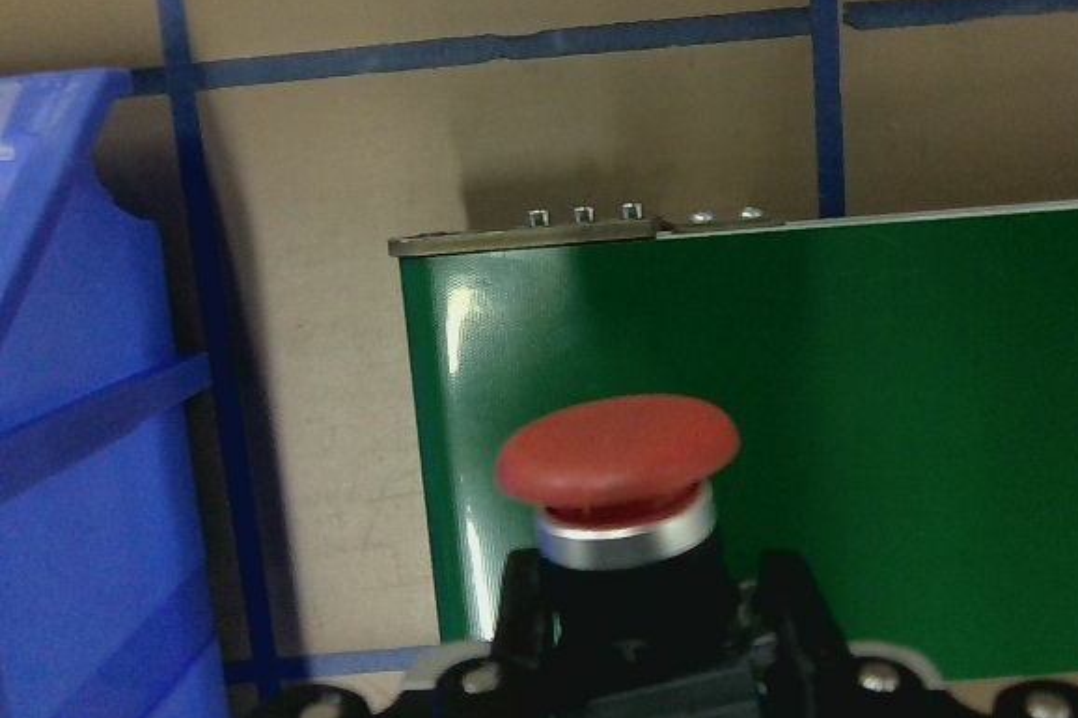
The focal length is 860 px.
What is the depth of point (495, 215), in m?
0.329
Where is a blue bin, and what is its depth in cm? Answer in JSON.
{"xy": [109, 649], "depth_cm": 27.5}
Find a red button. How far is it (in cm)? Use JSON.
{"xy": [620, 459], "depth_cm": 14.5}
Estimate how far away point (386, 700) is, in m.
0.358
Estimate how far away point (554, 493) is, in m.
0.143
